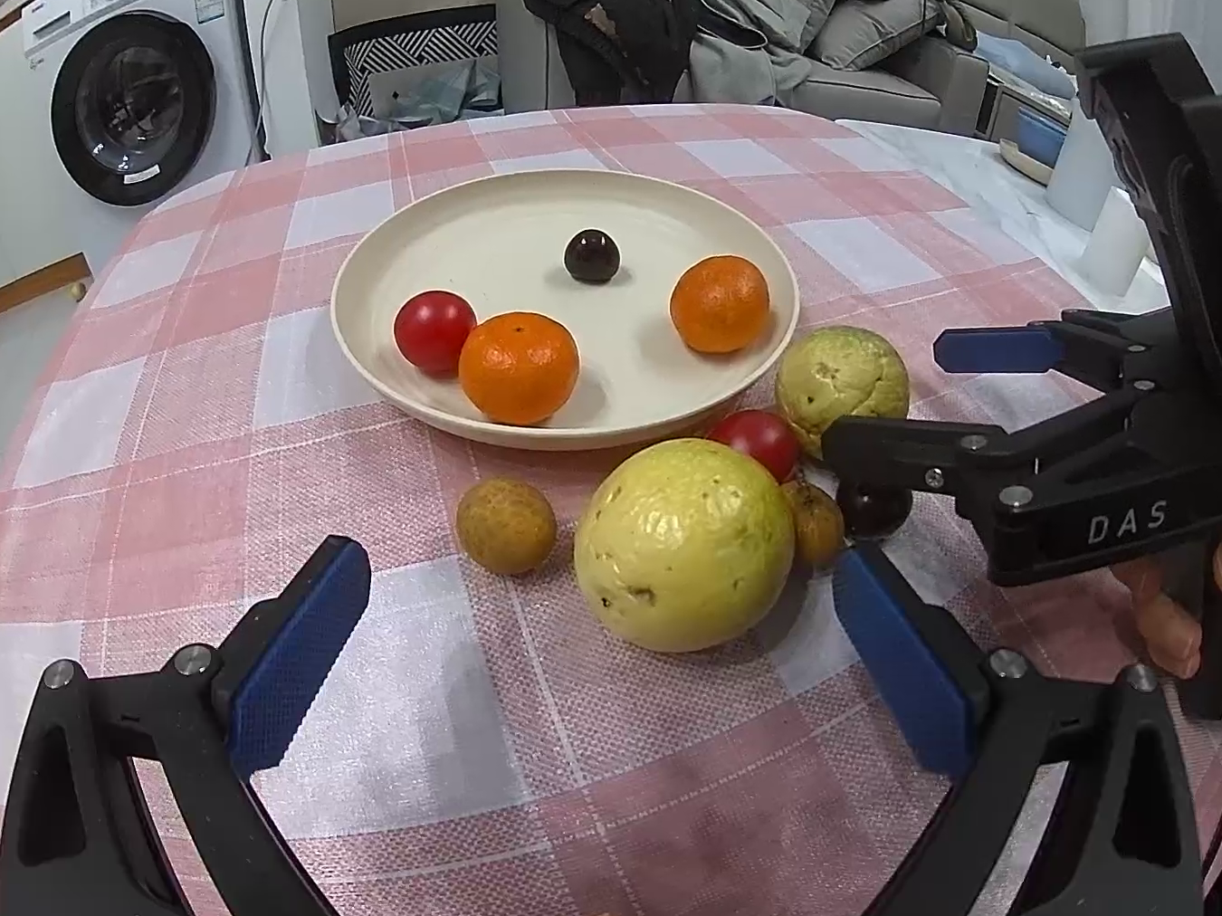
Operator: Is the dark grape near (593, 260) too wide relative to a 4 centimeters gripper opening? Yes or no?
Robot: no
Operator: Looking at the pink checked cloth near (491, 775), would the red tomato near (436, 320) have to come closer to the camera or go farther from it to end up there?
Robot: closer
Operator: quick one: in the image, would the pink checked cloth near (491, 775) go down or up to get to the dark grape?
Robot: up
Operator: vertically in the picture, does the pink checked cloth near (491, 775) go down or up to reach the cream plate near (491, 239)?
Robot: up
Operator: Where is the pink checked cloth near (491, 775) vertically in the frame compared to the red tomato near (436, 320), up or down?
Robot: down
